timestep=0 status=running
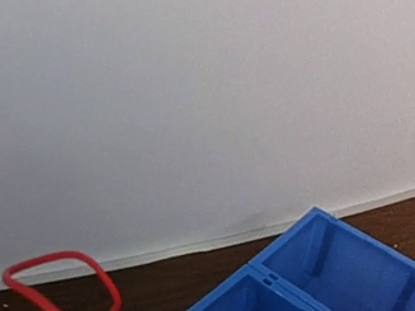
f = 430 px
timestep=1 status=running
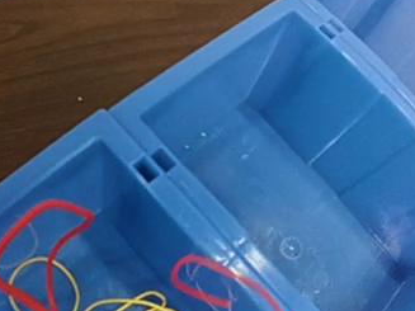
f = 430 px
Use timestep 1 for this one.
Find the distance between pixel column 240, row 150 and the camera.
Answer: about 13.2 inches
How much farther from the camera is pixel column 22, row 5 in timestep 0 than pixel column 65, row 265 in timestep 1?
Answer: 6.6 inches
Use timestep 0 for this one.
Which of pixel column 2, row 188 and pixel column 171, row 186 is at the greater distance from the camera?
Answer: pixel column 171, row 186
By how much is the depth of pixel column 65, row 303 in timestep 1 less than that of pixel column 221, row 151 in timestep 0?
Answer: 14.6 inches
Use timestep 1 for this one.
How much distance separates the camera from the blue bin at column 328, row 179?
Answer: about 13.3 inches
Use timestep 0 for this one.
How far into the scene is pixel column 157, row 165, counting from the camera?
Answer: about 23.6 inches
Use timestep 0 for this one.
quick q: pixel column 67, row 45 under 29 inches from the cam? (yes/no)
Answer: yes
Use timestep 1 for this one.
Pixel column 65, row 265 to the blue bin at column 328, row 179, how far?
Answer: about 8.3 inches
